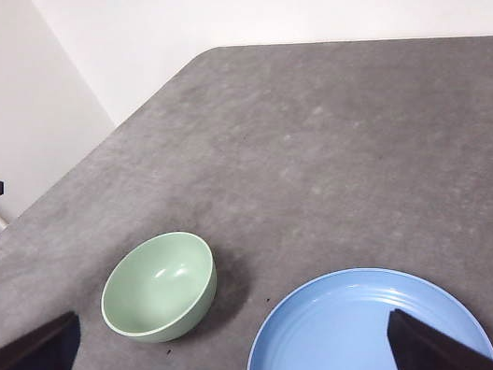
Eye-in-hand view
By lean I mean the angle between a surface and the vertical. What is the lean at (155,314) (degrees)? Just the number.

90

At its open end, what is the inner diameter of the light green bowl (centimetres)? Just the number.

13.5

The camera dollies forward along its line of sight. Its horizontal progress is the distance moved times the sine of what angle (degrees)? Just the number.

52

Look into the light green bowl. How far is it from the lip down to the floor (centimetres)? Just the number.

5.1

